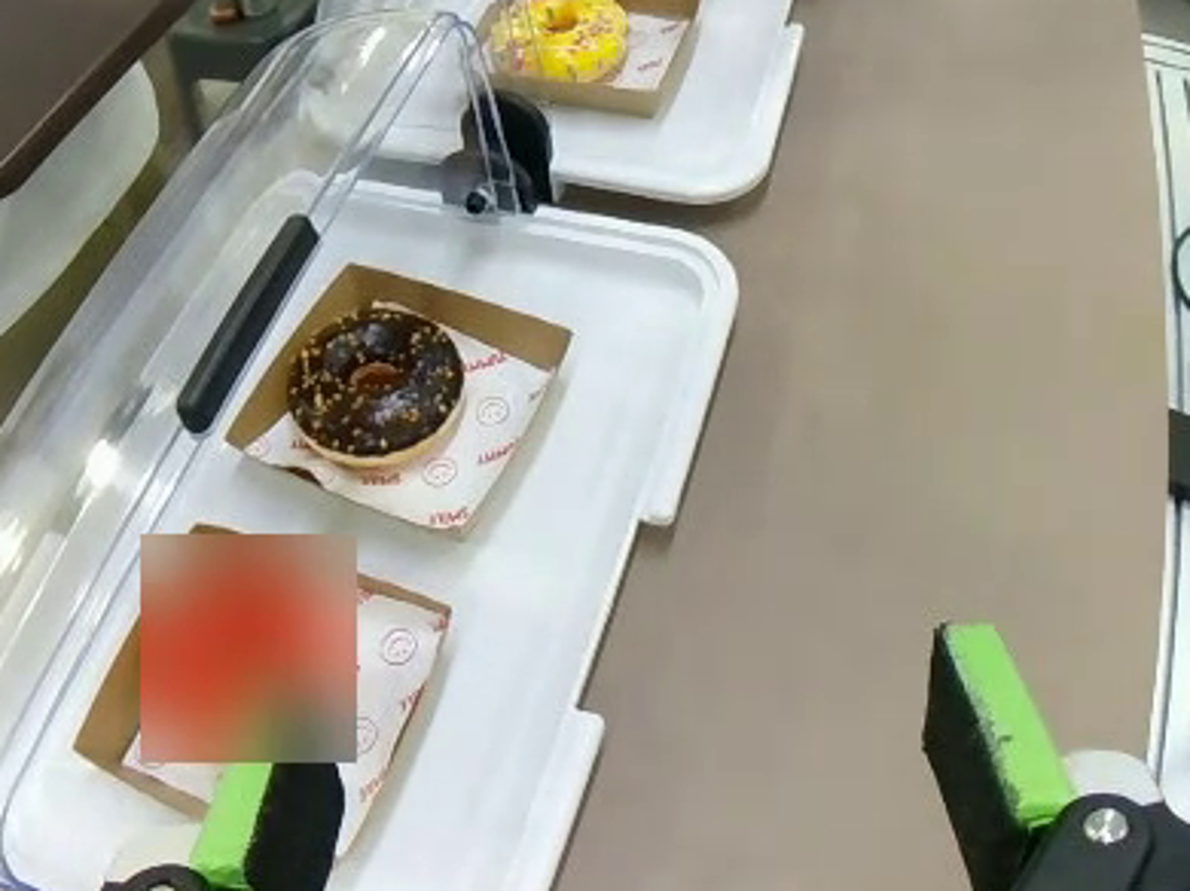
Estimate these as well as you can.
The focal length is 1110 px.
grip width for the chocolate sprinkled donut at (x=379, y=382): 93 mm.
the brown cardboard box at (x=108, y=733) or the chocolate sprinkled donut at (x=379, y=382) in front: The brown cardboard box.
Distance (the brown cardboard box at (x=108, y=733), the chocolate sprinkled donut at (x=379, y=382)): 224 mm.
